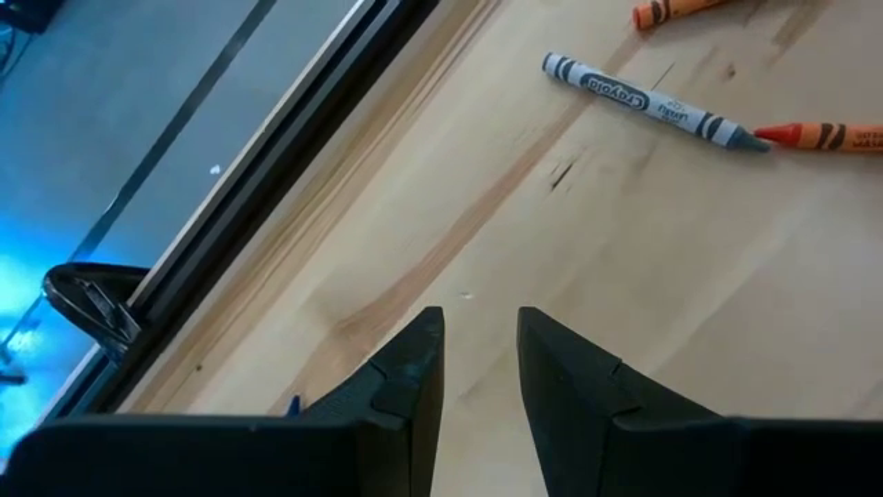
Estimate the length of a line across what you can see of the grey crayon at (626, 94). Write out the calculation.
Actual size ~ 9.2 cm
Edges: (544, 61), (766, 150)
Size in the image = sqrt((766 - 544)**2 + (150 - 61)**2) = 239 px
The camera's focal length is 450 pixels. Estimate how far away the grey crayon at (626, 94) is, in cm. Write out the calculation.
Distance = focal length * actual size / size in the image = 450 * 9.2 / 239 = 17.3 cm
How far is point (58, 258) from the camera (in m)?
1.760
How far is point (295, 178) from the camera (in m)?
0.237
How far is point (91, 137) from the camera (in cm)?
180.2
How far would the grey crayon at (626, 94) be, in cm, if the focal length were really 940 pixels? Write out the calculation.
Distance = focal length * actual size / size in the image = 940 * 9.2 / 239 = 36.2 cm
